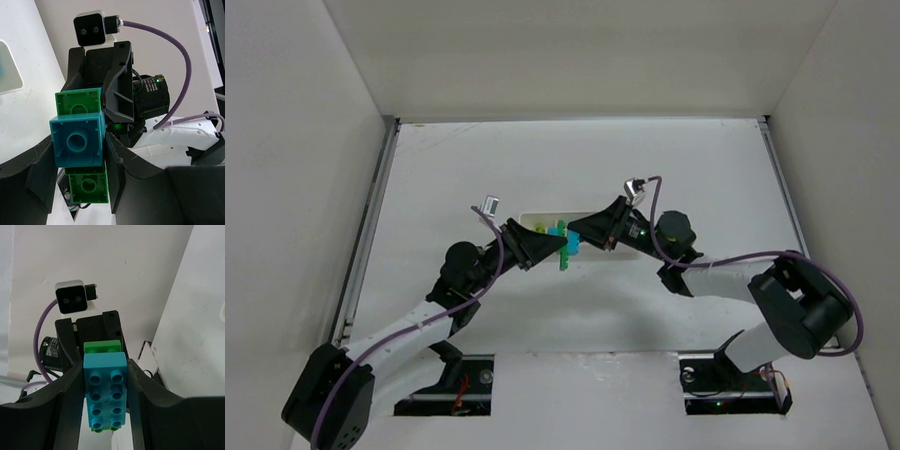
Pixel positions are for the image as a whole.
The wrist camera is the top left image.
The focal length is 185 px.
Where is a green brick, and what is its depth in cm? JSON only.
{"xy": [79, 102], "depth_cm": 13.1}
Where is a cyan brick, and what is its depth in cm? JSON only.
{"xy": [78, 141], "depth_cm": 12.4}
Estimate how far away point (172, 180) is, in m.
0.034
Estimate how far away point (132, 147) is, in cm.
38.2
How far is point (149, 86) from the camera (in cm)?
29.0
